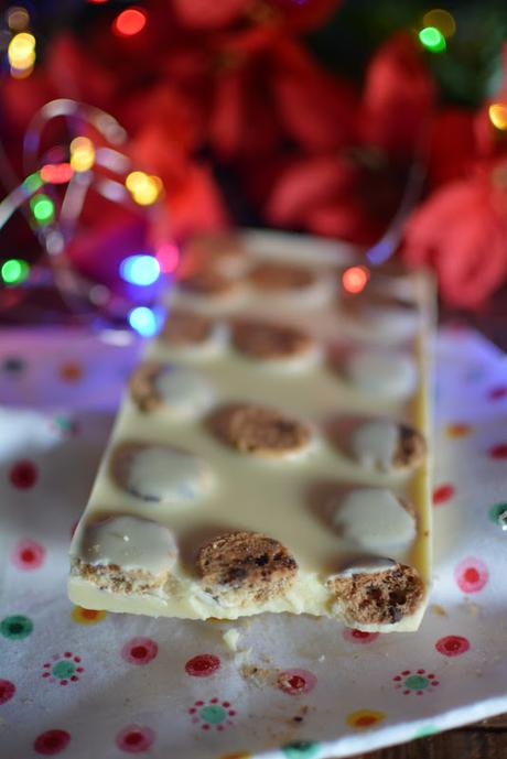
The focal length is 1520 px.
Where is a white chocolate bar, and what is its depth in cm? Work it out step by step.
Position in the image: (270, 447)
Opposite edges: (194, 616), (349, 259)
Apparent size = sqrt((349 - 194)^2 + (616 - 259)^2) = 389 px
Real size ≈ 11.1 cm
Distance = focal length * real size / apparent size = 1520 * 11.1 / 389 = 43.4 cm
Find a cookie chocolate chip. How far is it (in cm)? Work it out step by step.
Position in the image: (245, 567)
Opposite edges: (196, 564), (297, 570)
Apparent size = sqrt((297 - 196)^2 + (570 - 564)^2) = 101 px
Real size ≈ 2.6 cm
Distance = focal length * real size / apparent size = 1520 * 2.6 / 101 = 39.1 cm
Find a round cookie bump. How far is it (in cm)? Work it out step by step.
Position in the image: (125, 554)
Opposite edges: (72, 553), (176, 554)
Apparent size = sqrt((176 - 72)^2 + (554 - 553)^2) = 104 px
Real size ≈ 2.7 cm
Distance = focal length * real size / apparent size = 1520 * 2.7 / 104 = 39.5 cm
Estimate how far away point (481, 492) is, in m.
0.435
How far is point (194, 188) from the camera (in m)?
0.564
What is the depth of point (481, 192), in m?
0.526
